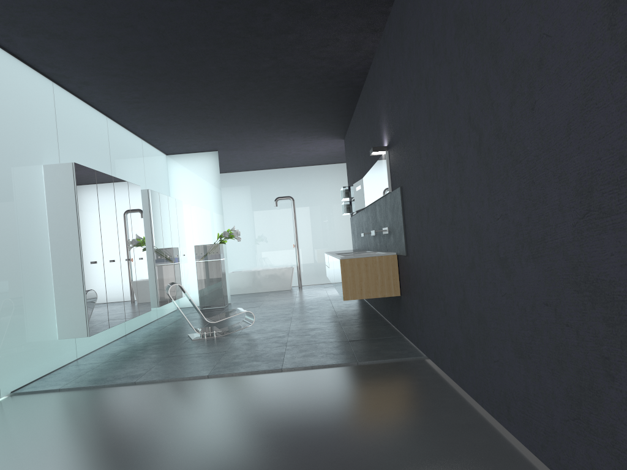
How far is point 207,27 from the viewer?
603 cm

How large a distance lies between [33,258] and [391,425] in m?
4.80

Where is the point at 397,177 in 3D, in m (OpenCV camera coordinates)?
(1.01, -0.83, 6.48)

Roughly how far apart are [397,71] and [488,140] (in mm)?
2962

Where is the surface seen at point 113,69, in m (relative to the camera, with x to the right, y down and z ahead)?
(-2.61, -2.32, 7.10)

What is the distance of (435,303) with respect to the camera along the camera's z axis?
5.10 meters

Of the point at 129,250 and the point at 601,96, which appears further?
the point at 129,250

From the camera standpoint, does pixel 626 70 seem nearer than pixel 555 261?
Yes

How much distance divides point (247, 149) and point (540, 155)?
37.6 ft

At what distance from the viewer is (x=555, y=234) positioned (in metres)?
2.53

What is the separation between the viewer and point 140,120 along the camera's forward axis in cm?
985

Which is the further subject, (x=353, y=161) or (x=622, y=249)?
(x=353, y=161)

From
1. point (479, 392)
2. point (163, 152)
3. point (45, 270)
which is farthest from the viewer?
point (163, 152)

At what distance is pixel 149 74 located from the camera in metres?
7.44

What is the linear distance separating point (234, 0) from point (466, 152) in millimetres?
3110

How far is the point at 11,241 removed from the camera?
5.96m

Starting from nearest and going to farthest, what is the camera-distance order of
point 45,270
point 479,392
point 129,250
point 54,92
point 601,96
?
point 601,96 → point 479,392 → point 45,270 → point 54,92 → point 129,250

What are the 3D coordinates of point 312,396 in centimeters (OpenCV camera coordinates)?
(-1, 128, 464)

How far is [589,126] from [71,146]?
24.0 feet

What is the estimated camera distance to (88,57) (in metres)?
6.63

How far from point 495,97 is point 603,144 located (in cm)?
116

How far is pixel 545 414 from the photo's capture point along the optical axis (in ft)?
9.25

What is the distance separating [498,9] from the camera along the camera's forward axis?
2970mm
